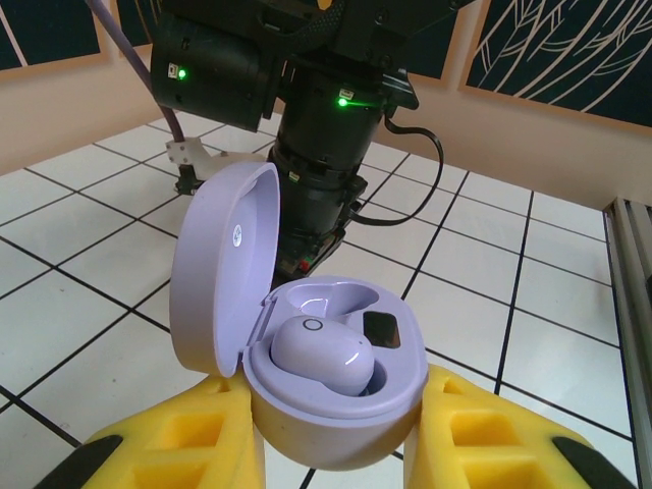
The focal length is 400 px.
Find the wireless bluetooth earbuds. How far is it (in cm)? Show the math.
Position in the image: (318, 354)
Edges: (276, 331), (373, 372)
Span in the image = √((373 − 276)² + (372 − 331)²) = 105 px
Physical span ≈ 2.1 cm
Depth = focal length × physical span ÷ span in the image = 400 × 2.1 ÷ 105 = 8.0 cm
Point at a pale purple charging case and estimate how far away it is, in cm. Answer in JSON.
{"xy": [335, 392], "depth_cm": 7.4}
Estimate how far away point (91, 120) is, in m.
0.59
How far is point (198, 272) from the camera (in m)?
0.06
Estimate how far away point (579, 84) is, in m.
0.58
